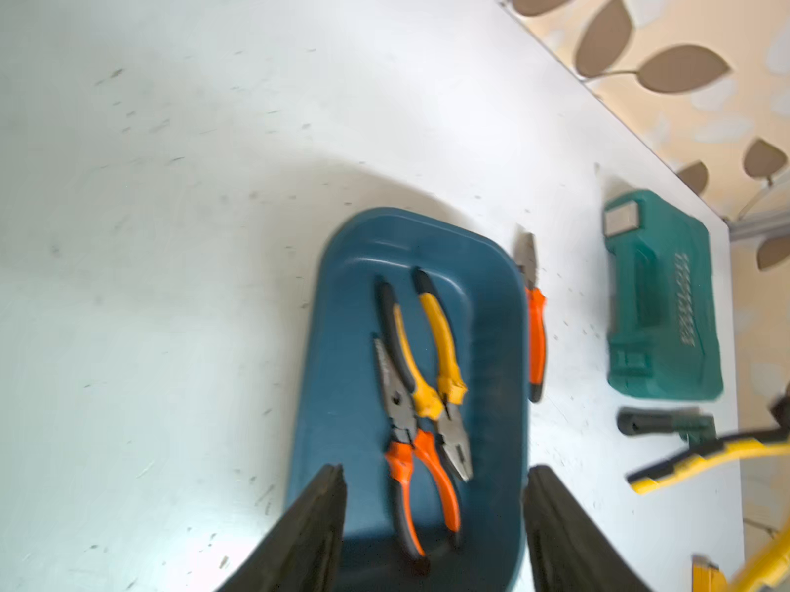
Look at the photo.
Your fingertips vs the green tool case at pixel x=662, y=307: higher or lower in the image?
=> In the image, the fingertips appear lower than the green tool case at pixel x=662, y=307.
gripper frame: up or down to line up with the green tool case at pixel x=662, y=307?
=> It's down.
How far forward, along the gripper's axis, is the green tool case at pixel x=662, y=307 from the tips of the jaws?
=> 28.7 centimeters in the pointing direction.
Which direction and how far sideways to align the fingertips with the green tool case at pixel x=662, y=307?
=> From here, 27.2 centimeters right.
